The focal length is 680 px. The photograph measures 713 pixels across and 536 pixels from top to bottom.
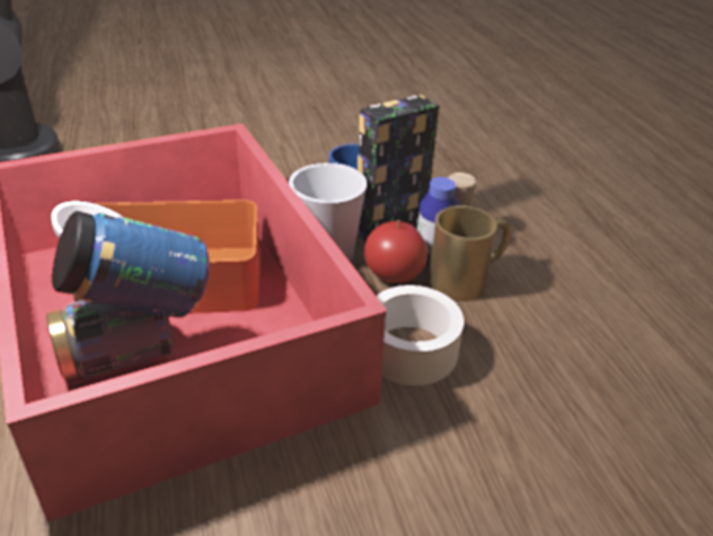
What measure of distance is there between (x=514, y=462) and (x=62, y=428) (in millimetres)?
378

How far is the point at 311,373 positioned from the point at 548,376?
10.27 inches

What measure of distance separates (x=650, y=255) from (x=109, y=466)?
2.265 feet

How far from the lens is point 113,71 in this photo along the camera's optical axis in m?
1.315

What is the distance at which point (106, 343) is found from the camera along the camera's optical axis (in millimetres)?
644

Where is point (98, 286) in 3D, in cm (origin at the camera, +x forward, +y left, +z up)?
(57.7, 21.5, -1.6)

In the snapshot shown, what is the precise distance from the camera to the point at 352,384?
631 mm

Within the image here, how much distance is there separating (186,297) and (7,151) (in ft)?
1.738

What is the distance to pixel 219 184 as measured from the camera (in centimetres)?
90.0

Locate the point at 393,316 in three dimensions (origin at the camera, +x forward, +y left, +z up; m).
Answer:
(0.743, -0.040, -0.053)

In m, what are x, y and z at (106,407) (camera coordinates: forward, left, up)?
(0.518, 0.187, -0.104)

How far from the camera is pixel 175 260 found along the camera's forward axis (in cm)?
60.6

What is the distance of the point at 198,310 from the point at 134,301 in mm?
160

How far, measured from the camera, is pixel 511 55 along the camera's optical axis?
1.466 meters

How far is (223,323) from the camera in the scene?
0.750 meters

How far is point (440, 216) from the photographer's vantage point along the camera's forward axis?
78.5cm

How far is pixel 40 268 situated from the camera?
817 millimetres
